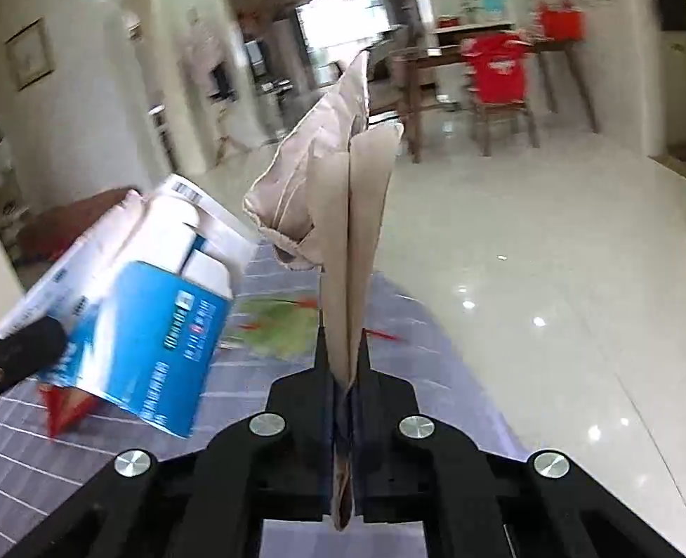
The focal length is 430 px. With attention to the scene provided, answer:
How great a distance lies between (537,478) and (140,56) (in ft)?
13.78

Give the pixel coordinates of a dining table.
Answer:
(440, 53)

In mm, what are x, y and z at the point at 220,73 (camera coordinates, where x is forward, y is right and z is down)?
(4058, -1303, -2132)

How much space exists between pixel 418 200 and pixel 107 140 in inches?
94.64

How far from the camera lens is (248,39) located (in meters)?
4.30

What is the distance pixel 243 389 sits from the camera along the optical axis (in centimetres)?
34.2

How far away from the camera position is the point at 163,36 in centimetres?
354.4

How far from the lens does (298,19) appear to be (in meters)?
4.45

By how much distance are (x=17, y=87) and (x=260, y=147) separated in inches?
104.37

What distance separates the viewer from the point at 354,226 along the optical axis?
0.319 ft

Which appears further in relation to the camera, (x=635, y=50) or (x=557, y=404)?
(x=635, y=50)

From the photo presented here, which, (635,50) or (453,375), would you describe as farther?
(635,50)

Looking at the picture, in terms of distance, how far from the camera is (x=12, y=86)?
2.61 metres

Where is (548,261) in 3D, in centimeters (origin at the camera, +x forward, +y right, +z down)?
(158.2, 81.0, -5.3)

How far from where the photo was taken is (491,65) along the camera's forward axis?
2.40 metres

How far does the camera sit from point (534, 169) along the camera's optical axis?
238.8 cm

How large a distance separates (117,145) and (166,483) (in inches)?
137.97

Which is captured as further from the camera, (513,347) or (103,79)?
(103,79)
